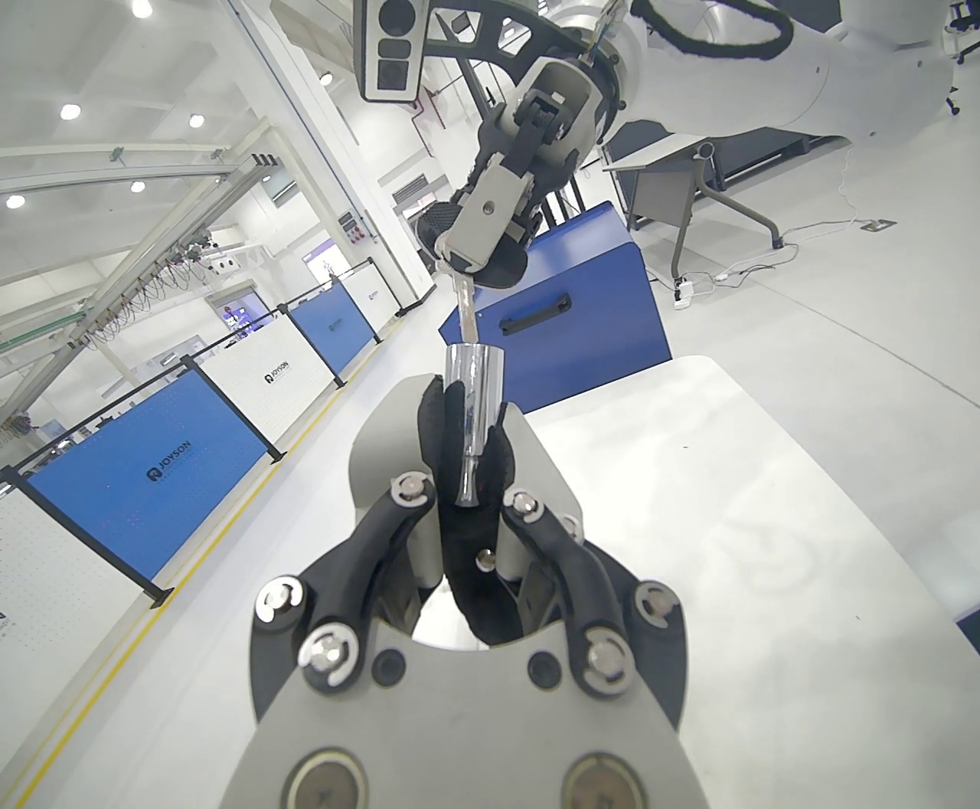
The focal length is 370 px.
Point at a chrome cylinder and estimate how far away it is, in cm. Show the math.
Pixel: (471, 363)
Endpoints: (468, 506), (475, 343)
Span in pixels = √((475 − 468)² + (506 − 343)²) = 163 px
Physical span ≈ 5.4 cm
Distance from the camera = focal length × physical span / span in pixels = 370 × 5.4 / 163 = 12.3 cm
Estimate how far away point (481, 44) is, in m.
0.203
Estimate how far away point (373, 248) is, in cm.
595.4
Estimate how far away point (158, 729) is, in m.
1.364
